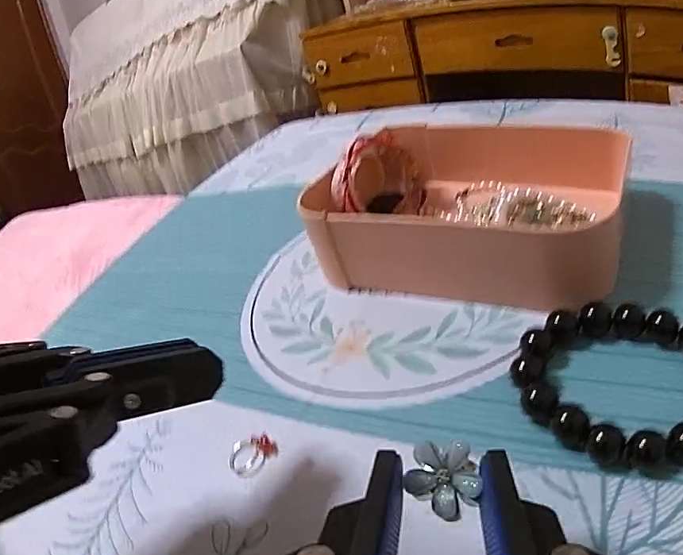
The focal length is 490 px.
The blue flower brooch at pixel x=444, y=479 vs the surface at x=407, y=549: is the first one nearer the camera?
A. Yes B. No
A
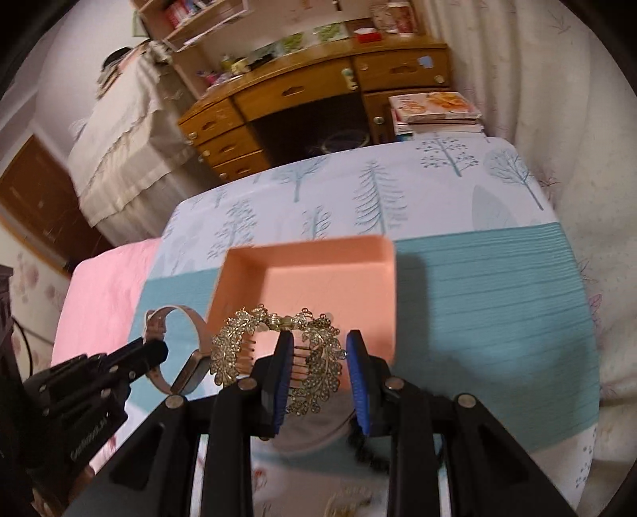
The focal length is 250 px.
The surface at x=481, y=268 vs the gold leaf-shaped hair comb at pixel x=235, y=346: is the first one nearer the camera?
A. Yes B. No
B
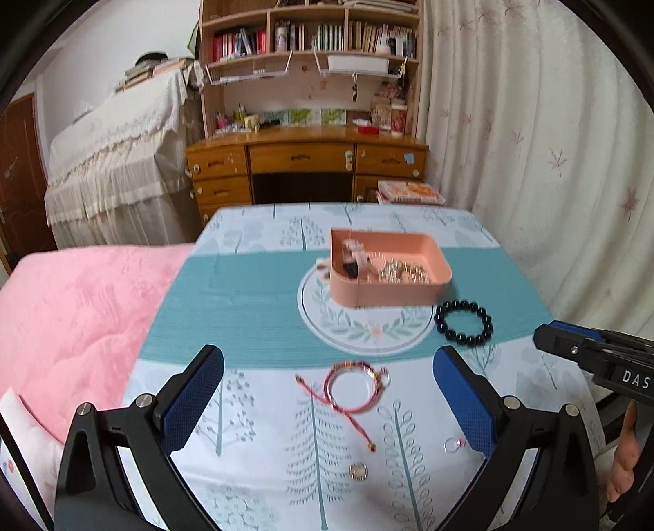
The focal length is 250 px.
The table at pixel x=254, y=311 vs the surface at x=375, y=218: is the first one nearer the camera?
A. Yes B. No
A
